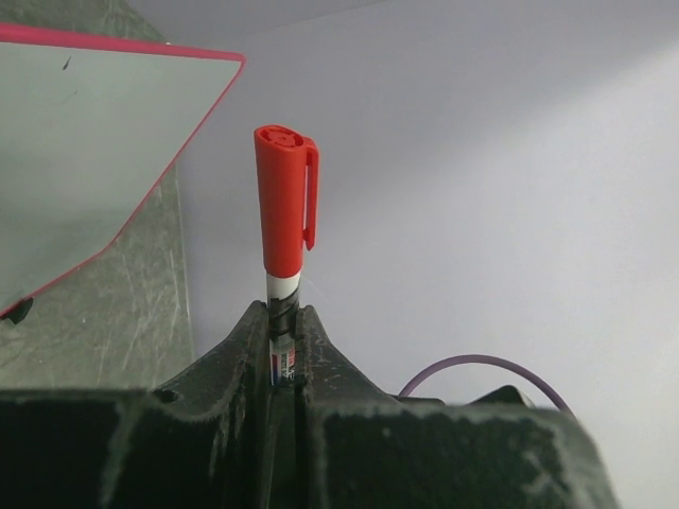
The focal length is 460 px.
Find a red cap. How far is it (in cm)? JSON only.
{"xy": [284, 148], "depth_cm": 10.4}
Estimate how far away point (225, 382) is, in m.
0.08
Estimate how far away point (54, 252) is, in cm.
41.0
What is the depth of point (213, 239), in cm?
86.5
